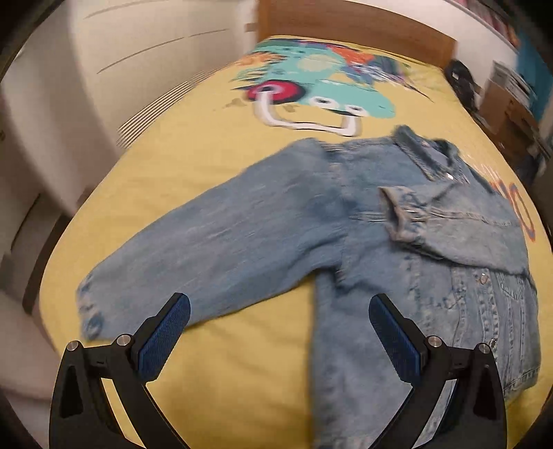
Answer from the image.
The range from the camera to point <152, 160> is 33.4cm.
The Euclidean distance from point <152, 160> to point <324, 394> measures 43.1cm.
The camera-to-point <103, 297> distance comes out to 18.8cm.
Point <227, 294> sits 19.3cm from the camera.
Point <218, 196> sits 26.6cm from the camera.
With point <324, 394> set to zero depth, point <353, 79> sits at 46.9cm.
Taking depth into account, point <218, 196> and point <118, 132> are 79.3cm apart.
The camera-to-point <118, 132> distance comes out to 63.6cm.
